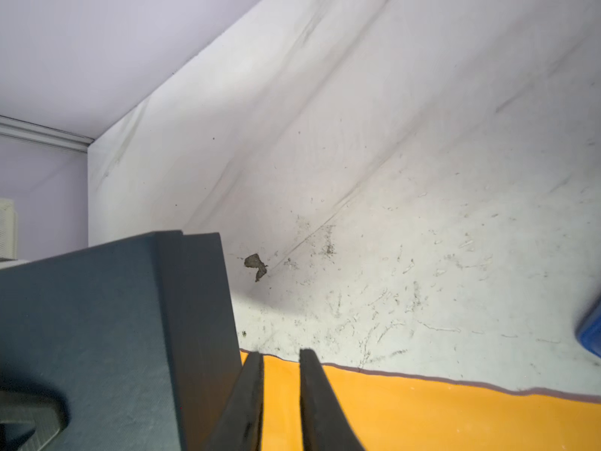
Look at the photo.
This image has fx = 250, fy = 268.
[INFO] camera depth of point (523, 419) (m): 0.16
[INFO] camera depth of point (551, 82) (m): 0.16
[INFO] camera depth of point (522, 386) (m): 0.16
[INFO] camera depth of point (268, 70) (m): 0.27
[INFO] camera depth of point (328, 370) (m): 0.22
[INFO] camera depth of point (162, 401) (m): 0.13
